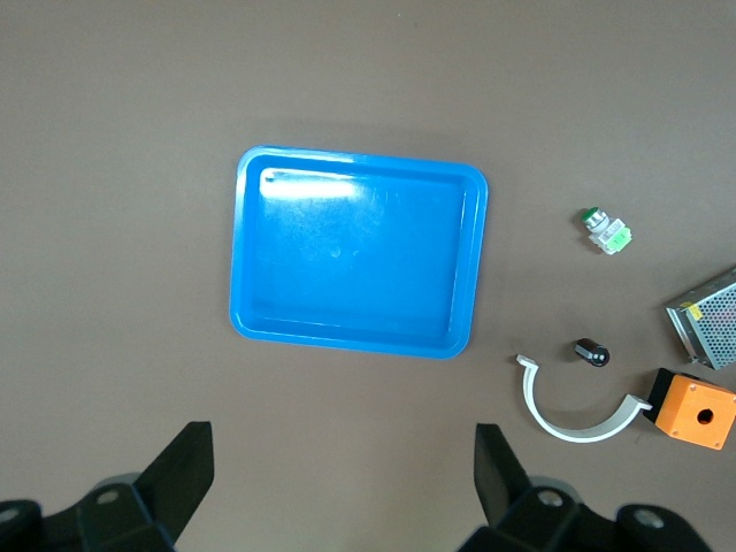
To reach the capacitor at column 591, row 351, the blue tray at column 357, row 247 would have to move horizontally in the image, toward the right.
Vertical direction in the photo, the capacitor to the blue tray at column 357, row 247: up.
